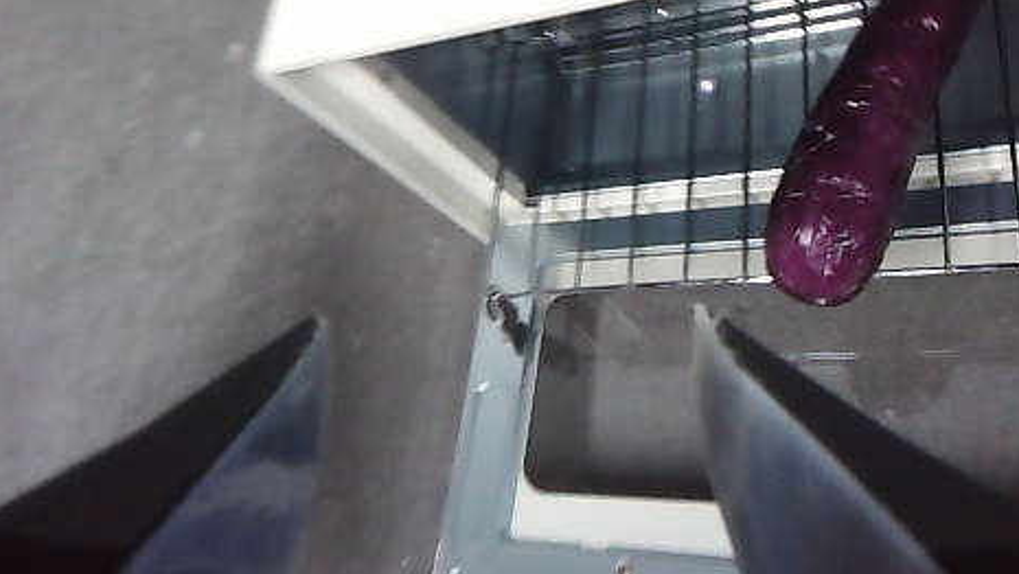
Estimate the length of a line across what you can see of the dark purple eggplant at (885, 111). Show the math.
Physical span ≈ 3.2 cm
Edge pixels: (827, 88), (923, 127)
Span in the image = sqrt((923 - 827)^2 + (127 - 88)^2) = 104 px
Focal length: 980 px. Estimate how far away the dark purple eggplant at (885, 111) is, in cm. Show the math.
Depth = focal length * physical span / span in the image = 980 * 3.2 / 104 = 30.2 cm
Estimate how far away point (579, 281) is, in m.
0.47
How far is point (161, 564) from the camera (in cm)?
8.0
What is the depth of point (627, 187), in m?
0.44
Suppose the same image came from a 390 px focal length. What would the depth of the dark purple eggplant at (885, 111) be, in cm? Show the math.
Depth = focal length * physical span / span in the image = 390 * 3.2 / 104 = 12.0 cm
